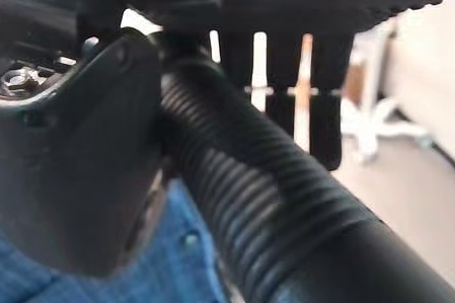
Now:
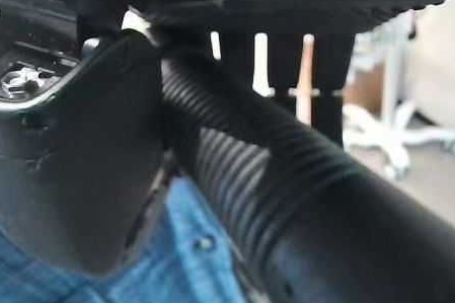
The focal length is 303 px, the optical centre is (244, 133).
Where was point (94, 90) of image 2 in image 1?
on the gripper
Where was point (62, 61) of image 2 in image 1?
moved
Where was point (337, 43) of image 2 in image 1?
on the gripper
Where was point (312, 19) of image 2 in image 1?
on the gripper
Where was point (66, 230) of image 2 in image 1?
on the gripper
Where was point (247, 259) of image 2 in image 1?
on the gripper
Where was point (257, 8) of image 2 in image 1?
on the gripper
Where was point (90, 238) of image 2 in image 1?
on the gripper
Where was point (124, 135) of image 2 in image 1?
on the gripper
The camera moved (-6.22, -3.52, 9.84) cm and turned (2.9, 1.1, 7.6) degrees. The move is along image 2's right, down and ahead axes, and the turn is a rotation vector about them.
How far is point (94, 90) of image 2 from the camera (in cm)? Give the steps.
Match in image 1: it moves with the camera, so can't triangulate
Depth by eye ≈ 6.0 cm
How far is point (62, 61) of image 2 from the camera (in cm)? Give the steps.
Match in image 1: it moved, so can't triangulate
Depth by eye ≈ 6.1 cm
